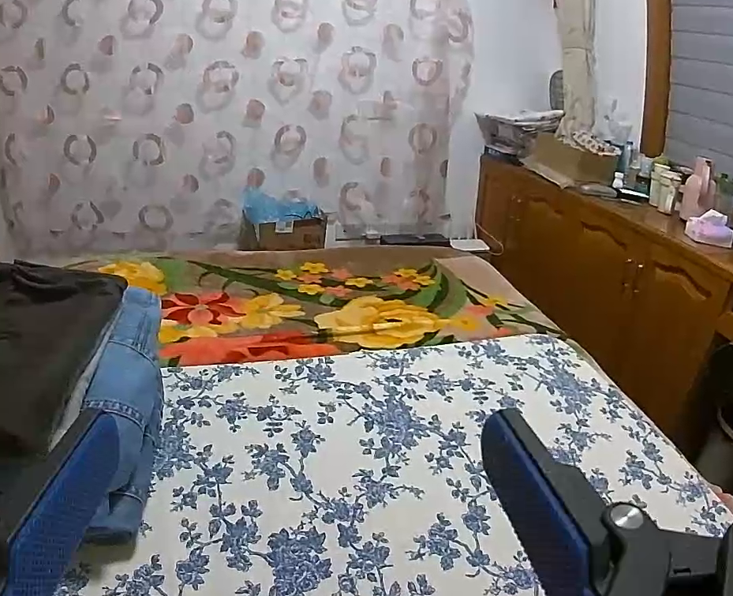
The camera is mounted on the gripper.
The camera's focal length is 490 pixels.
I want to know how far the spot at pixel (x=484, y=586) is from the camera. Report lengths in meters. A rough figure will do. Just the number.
0.3

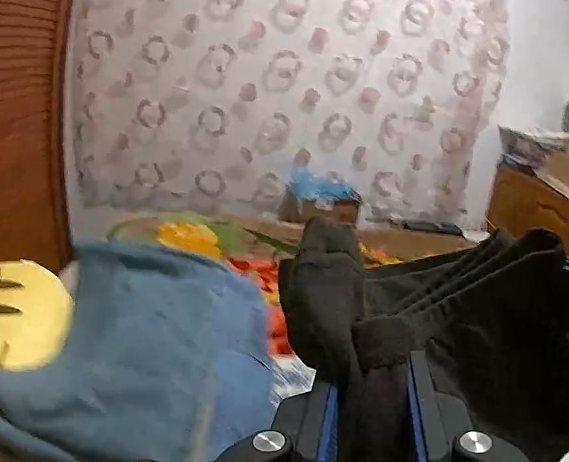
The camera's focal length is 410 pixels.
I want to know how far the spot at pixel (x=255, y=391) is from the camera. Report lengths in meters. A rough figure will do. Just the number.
0.3

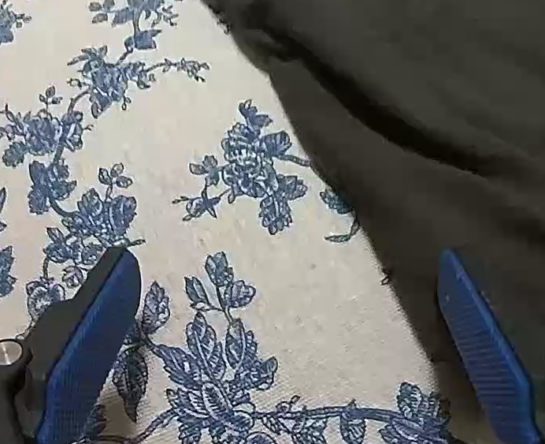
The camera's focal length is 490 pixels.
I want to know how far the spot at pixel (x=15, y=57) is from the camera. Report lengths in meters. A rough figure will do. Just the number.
0.2

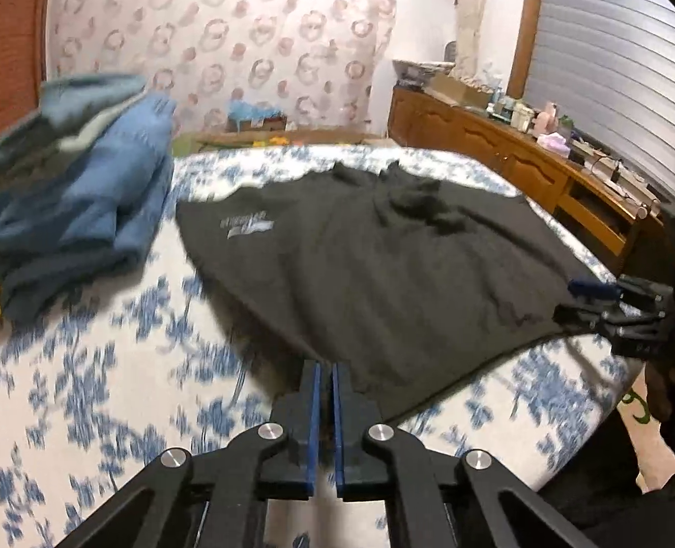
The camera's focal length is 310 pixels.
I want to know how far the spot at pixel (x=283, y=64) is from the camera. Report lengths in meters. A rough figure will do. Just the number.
1.7

